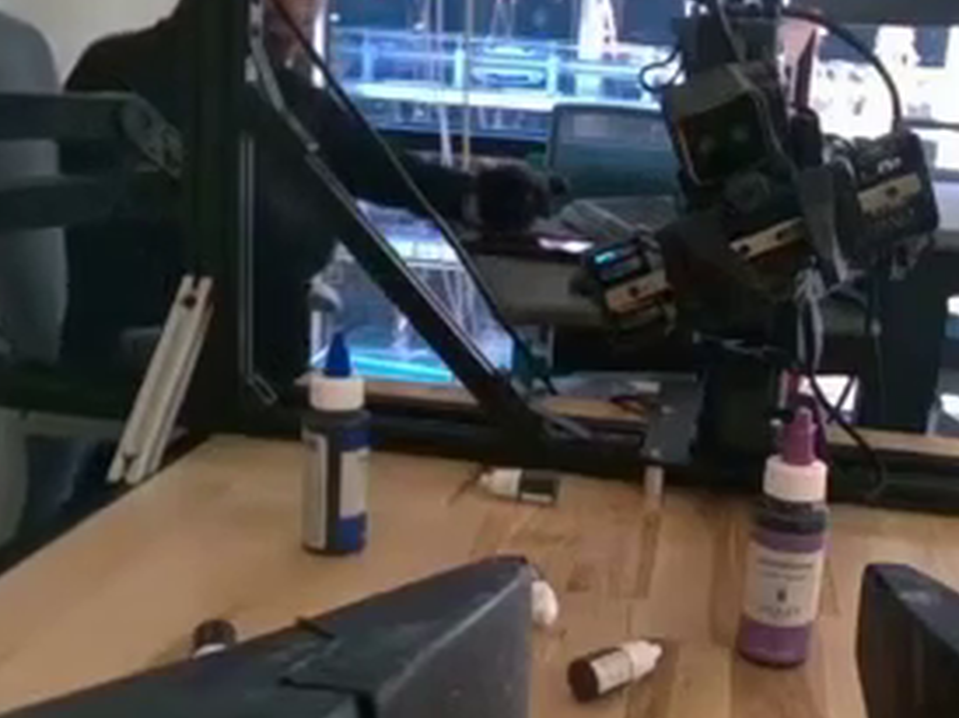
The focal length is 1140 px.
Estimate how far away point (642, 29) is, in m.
3.303
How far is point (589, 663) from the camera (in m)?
0.487
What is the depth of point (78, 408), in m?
0.809
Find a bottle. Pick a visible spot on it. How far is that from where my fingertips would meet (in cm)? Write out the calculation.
Where the fingertips would meet: pixel (715, 605), depth ~ 10.9 cm
Bottle: pixel (796, 492), depth ~ 51.5 cm
Forward = object depth - fingertip depth = 51.5 - 10.9 = 40.6 cm
Right of the fingertips ~ 7.6 cm
Down from the fingertips ~ 1.8 cm
Straight-line distance = sqrt(forward**2 + right**2 + down**2) = sqrt(40.6**2 + 7.6**2 + 1.8**2) = 41.3 cm
